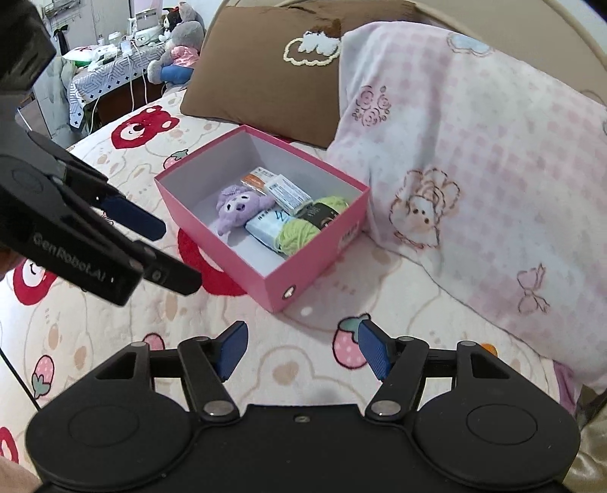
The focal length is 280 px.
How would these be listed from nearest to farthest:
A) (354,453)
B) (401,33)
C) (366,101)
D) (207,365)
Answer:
(354,453) < (207,365) < (401,33) < (366,101)

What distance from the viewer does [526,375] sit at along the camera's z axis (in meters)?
0.298

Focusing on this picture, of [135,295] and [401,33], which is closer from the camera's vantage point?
[401,33]

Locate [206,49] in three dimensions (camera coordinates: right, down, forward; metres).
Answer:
(-0.277, -0.626, 0.619)

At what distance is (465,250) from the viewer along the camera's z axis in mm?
350

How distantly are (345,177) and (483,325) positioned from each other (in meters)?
0.300

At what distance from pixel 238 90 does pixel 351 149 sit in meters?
0.369

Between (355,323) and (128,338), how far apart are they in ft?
1.076

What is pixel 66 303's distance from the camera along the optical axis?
0.374 metres

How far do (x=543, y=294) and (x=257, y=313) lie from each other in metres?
0.397

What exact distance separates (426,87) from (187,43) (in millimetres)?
1182

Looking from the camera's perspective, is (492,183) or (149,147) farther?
(149,147)

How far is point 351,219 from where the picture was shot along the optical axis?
1.256ft

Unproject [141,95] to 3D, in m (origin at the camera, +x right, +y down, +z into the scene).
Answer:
(-0.781, -0.826, 1.050)

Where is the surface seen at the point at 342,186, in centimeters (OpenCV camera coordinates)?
(6.0, -11.5, 40.9)

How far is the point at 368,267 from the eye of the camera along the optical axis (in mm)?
420

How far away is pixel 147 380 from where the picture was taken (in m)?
0.063

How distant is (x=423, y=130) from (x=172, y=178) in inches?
15.70

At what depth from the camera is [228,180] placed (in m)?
0.513

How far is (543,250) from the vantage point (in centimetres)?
27.3

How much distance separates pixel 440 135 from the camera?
32.5 cm

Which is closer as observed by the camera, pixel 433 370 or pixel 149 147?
pixel 433 370

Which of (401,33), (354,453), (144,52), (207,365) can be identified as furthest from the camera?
(144,52)
